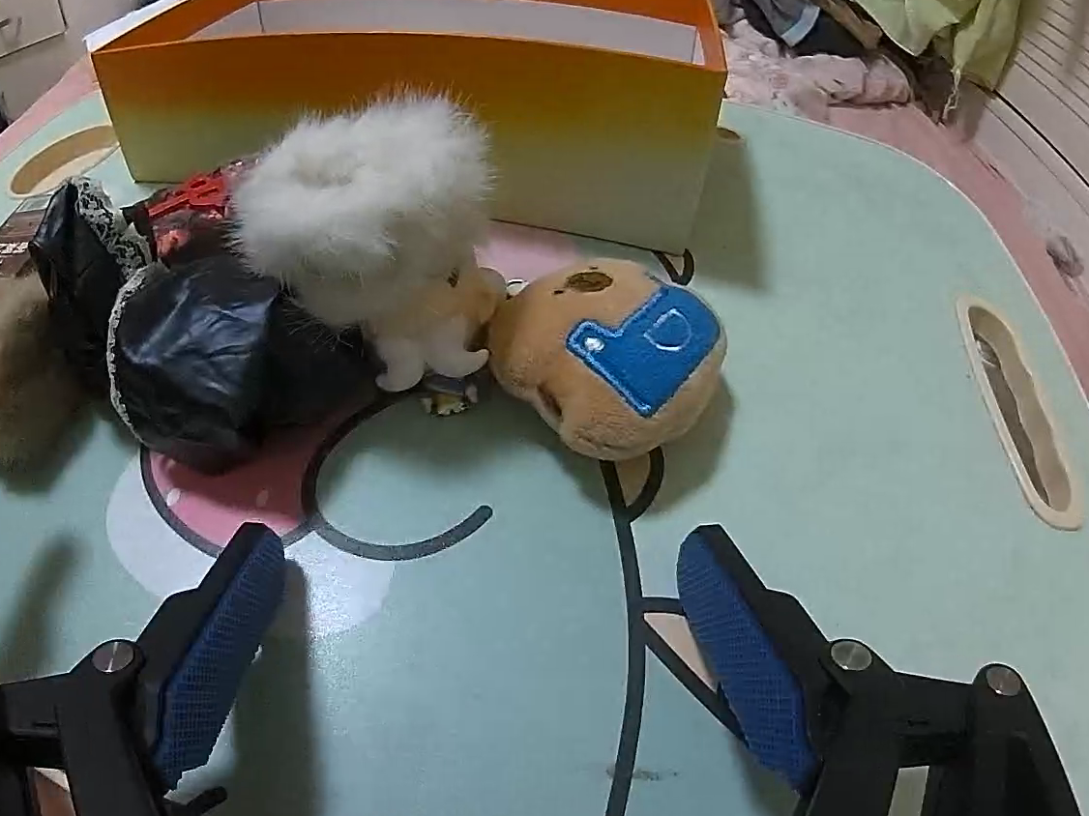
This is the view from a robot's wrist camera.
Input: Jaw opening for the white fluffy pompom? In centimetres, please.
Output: 5.0 cm.
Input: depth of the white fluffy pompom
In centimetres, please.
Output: 10.8 cm.
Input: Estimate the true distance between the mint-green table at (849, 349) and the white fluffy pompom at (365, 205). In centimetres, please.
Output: 15.2 cm.
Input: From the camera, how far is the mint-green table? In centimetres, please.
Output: 16.3 cm.
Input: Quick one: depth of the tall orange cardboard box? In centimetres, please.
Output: 15.4 cm.
